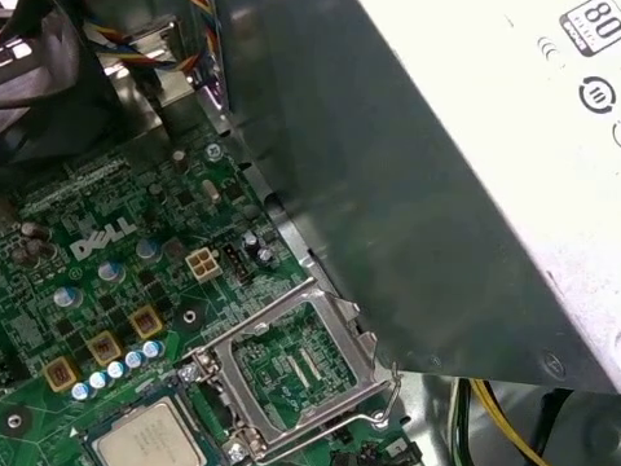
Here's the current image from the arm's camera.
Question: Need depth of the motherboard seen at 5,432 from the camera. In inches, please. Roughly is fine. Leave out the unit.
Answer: 8

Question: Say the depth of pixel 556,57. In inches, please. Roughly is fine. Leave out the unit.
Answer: 3

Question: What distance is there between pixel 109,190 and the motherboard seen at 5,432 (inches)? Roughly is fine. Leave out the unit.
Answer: 4

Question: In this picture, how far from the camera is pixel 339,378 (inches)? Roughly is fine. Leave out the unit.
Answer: 8

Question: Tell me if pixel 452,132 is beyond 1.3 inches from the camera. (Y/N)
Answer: Y

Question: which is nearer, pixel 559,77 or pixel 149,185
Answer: pixel 559,77

